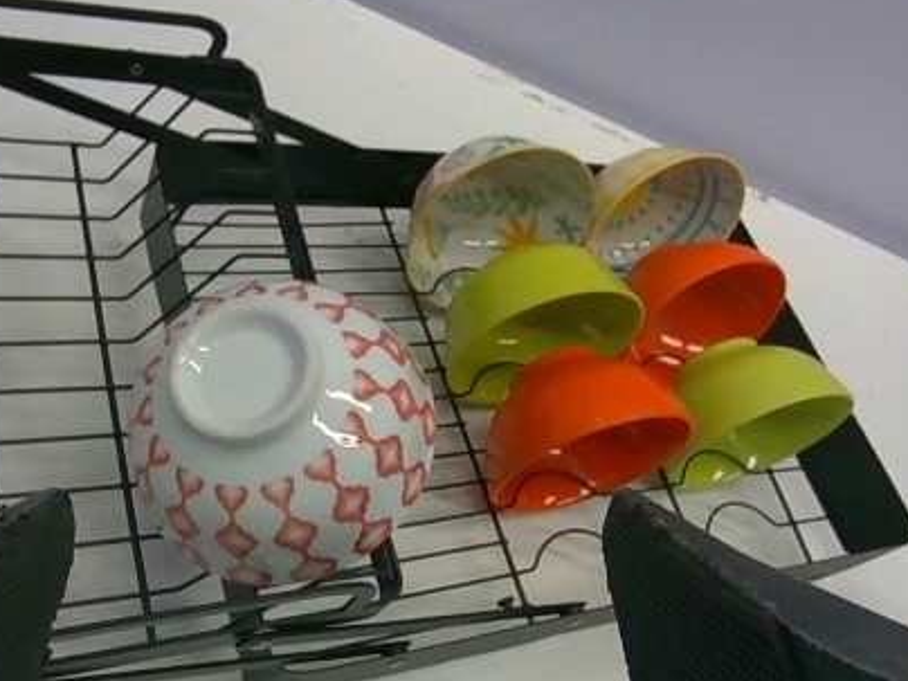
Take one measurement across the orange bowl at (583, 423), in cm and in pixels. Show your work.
Physical size ≈ 9.5 cm
Edge pixels: (486, 469), (659, 383)
Size in pixels = √((659 - 486)² + (469 - 383)²) = 193 px
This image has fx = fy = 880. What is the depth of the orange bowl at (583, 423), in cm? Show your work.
Depth = focal length · physical size / size in pixels = 880 · 9.5 / 193 = 43.3 cm
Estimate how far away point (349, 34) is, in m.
0.66
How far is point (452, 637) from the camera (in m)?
0.38
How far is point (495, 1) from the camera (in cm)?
68.2
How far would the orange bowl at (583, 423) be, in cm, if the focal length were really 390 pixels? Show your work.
Depth = focal length · physical size / size in pixels = 390 · 9.5 / 193 = 19.2 cm
